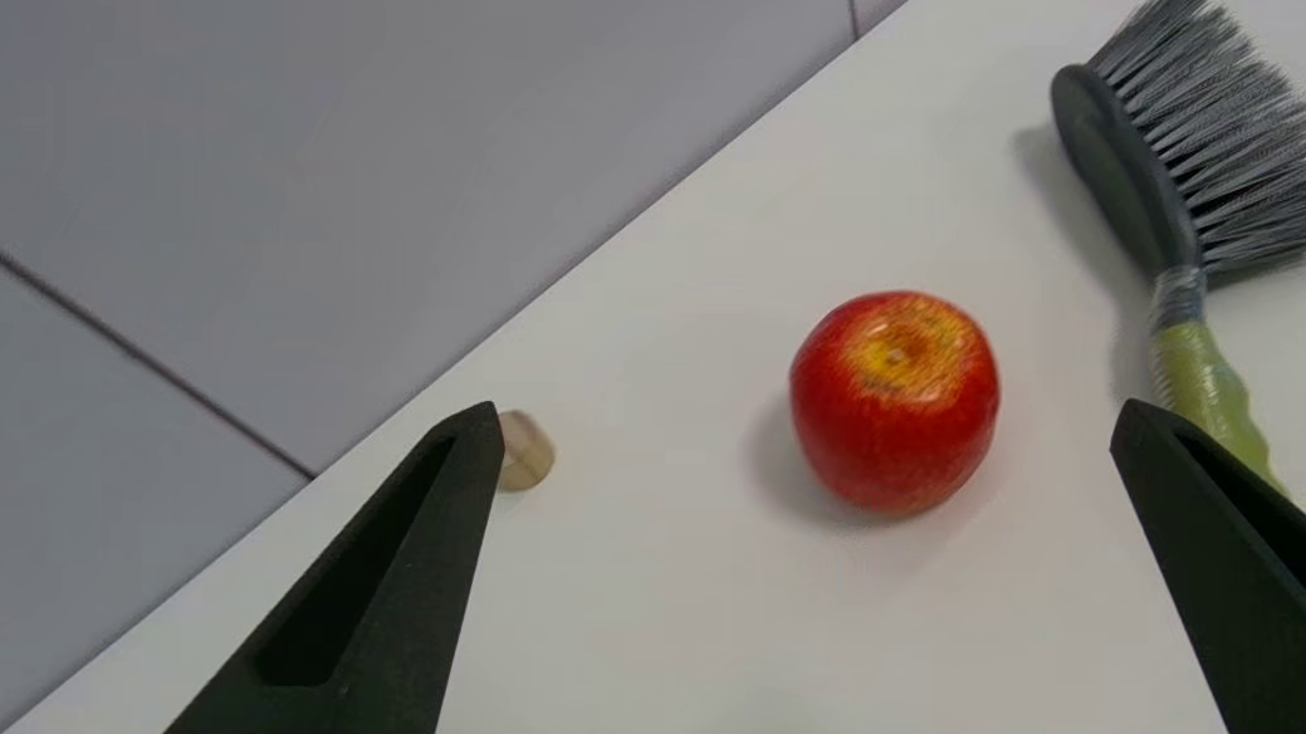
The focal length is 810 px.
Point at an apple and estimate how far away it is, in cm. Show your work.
Pixel: (894, 400)
Edge pixels: (894, 292), (894, 518)
Size in pixels = 518 - 292 = 226 px
Real size ~ 8.5 cm
Distance from the camera = focal length * real size / size in pixels = 810 * 8.5 / 226 = 30.5 cm
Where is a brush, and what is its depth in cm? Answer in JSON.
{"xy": [1179, 238], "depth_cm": 31.8}
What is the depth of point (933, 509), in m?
0.325
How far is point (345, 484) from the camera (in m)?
0.419
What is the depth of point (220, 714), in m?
0.070
